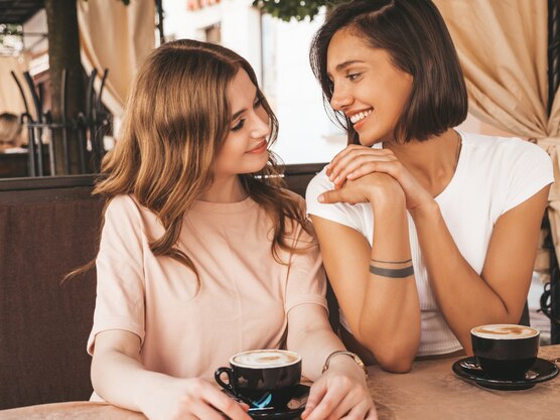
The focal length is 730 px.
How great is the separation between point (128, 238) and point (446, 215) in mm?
819

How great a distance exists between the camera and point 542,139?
320 cm

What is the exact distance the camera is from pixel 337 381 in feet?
3.81

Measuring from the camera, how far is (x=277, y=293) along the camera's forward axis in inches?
69.2

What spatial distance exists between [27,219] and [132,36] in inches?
145

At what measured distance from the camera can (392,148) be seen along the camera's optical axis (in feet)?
6.52

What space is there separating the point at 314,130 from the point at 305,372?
31.7 feet

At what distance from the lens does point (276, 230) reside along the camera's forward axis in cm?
181

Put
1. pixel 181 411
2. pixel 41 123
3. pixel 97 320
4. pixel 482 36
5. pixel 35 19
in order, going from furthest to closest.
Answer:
pixel 35 19, pixel 41 123, pixel 482 36, pixel 97 320, pixel 181 411

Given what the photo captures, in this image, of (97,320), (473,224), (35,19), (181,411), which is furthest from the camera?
(35,19)

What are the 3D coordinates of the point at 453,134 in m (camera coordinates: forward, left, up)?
(2.04, -0.48, 0.21)

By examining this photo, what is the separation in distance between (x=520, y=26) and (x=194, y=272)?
2.24 metres

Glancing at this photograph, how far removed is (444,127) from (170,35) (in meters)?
14.6

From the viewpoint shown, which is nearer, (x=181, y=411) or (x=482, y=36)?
(x=181, y=411)

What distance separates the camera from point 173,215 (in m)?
1.68

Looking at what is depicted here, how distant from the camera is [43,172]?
475 cm

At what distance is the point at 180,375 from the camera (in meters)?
1.67

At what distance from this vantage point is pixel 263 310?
171cm

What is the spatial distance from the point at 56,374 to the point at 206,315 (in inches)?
26.8

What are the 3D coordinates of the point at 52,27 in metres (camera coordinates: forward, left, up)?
(4.75, 1.48, 1.19)

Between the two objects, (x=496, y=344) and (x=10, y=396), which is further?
(x=10, y=396)

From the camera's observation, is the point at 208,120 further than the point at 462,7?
No

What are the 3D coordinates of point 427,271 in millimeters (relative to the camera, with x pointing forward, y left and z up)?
(1793, -361, -150)
